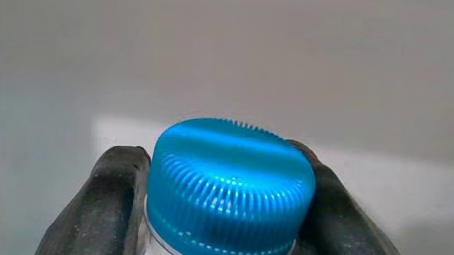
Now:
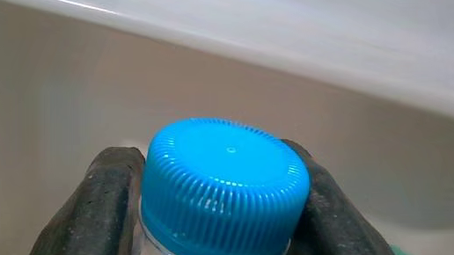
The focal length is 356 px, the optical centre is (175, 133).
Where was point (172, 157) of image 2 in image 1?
moved
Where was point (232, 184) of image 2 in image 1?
moved
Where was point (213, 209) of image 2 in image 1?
moved
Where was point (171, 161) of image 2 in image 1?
moved
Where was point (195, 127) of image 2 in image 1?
moved
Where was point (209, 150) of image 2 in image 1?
moved
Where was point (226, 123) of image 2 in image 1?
moved
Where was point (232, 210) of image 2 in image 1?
moved
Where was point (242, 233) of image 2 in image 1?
on the gripper
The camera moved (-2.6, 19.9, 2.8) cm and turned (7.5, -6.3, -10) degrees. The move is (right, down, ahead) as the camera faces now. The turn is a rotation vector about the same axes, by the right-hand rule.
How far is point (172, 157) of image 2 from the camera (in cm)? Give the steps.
In image 1: it moved, so can't triangulate
Depth by eye ≈ 6.5 cm
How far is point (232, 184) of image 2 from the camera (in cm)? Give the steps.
In image 1: it moved, so can't triangulate
Depth by eye ≈ 6.1 cm
